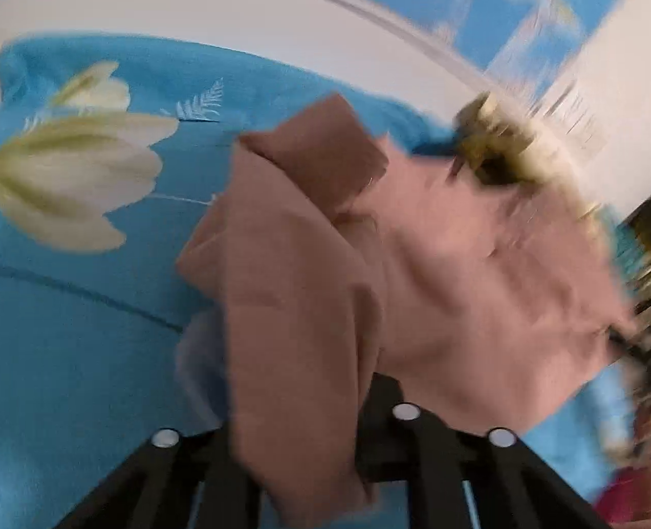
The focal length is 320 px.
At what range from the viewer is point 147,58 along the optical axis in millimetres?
237

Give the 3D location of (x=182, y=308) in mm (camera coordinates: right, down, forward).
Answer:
(-72, 22, 146)

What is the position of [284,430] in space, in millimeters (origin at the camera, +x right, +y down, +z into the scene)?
(-10, 40, 69)

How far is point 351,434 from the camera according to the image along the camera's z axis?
0.242 feet

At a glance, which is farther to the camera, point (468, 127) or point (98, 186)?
point (468, 127)

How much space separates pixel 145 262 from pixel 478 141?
15.91 inches

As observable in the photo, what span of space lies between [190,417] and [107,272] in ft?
0.277

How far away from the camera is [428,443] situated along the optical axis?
0.064m

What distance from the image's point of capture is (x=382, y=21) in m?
0.276

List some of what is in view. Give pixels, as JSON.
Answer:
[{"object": "blue floral sheet", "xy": [49, 331]}, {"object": "pink garment", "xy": [458, 280]}]

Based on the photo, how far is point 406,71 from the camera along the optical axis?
34.2cm

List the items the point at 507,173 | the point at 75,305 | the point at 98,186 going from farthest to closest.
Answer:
1. the point at 507,173
2. the point at 98,186
3. the point at 75,305

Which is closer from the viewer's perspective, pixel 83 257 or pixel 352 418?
pixel 352 418

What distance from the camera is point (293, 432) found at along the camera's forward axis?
6.9 centimetres

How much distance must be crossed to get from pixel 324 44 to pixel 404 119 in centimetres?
15.0

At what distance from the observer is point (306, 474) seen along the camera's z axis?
0.216ft

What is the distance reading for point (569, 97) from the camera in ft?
1.221

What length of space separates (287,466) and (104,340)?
108mm
